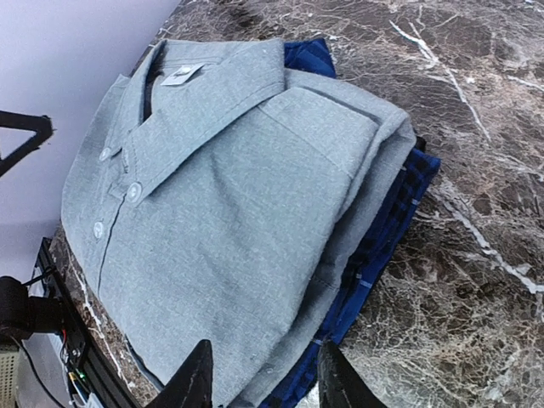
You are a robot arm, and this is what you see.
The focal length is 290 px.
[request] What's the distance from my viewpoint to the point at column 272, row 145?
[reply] About 13.6 cm.
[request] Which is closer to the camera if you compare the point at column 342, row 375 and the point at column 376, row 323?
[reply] The point at column 342, row 375.
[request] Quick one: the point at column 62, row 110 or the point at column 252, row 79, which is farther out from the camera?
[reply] The point at column 62, row 110.
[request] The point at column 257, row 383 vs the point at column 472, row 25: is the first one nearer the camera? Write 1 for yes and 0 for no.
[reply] 1
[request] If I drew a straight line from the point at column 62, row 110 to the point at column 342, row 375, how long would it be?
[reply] About 61.5 cm.
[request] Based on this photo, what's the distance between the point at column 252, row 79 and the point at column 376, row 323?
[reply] About 18.7 cm.
